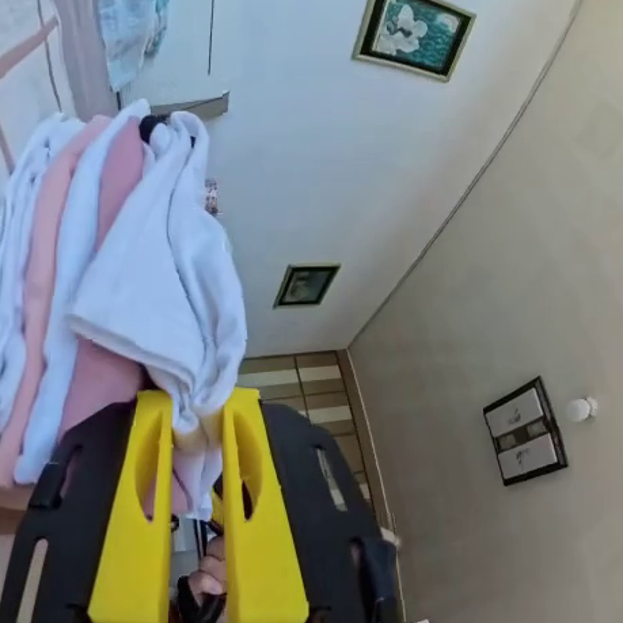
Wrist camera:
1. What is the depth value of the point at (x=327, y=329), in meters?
4.36
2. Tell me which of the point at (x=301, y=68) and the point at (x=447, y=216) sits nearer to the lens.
point at (x=301, y=68)
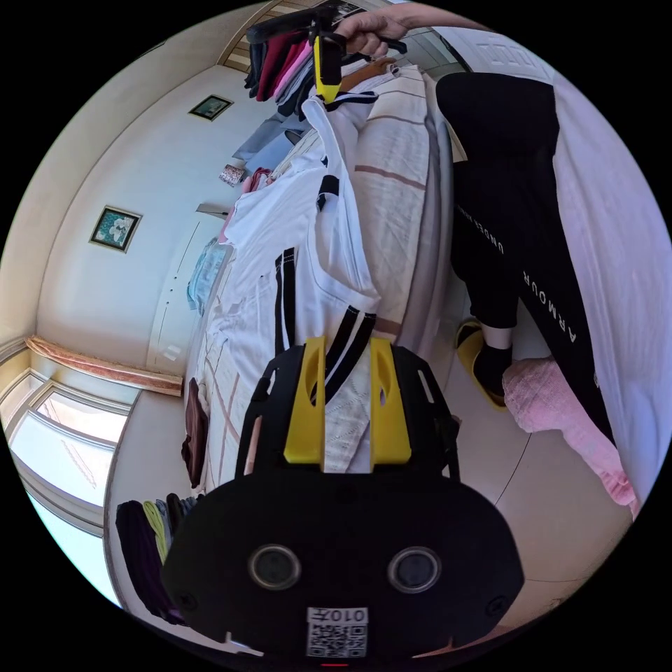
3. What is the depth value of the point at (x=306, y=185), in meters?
0.29
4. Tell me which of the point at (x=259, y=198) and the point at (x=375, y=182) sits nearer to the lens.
point at (x=375, y=182)
